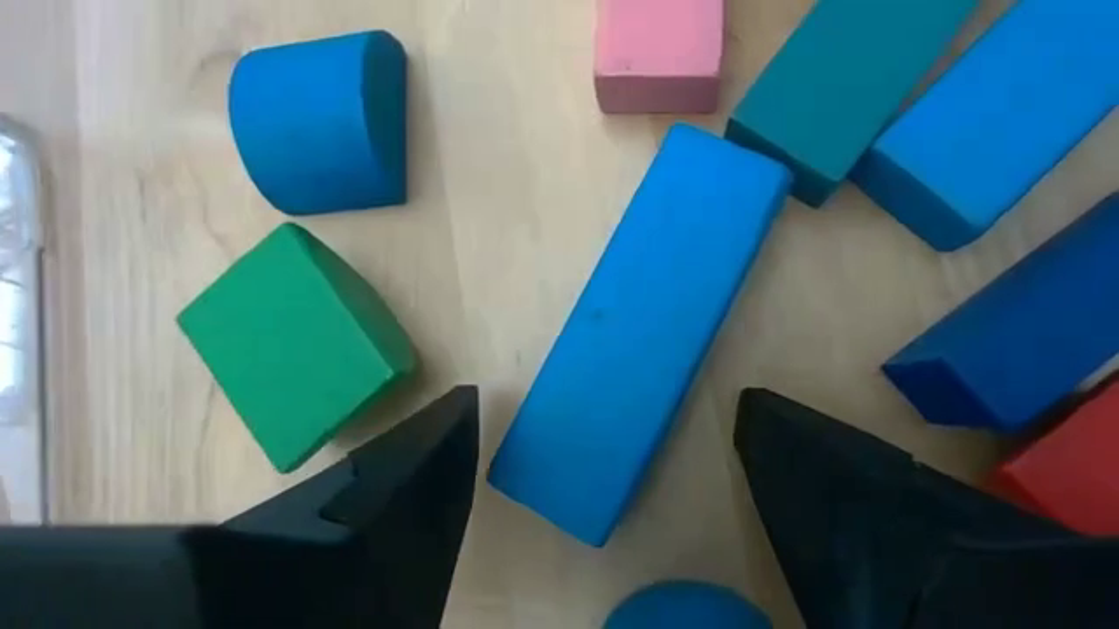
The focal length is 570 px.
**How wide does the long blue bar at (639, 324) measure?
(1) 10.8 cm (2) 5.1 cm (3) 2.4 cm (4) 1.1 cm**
(3)

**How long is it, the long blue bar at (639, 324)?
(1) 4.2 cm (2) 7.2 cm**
(2)

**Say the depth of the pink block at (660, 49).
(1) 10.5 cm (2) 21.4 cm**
(1)

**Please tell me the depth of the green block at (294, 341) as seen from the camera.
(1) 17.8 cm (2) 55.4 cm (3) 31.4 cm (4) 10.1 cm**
(4)

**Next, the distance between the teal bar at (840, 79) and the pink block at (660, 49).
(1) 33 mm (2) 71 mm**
(1)

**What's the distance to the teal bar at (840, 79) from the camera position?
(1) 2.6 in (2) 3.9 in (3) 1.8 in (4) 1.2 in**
(2)

